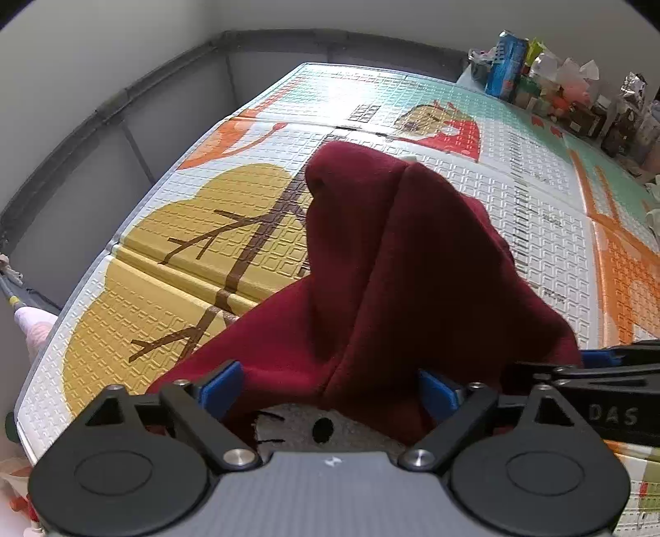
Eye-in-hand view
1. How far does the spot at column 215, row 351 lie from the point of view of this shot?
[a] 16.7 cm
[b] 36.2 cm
a
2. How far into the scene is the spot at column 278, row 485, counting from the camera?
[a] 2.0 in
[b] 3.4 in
a
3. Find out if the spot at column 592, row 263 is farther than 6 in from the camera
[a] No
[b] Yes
b
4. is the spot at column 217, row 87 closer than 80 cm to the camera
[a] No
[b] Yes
a
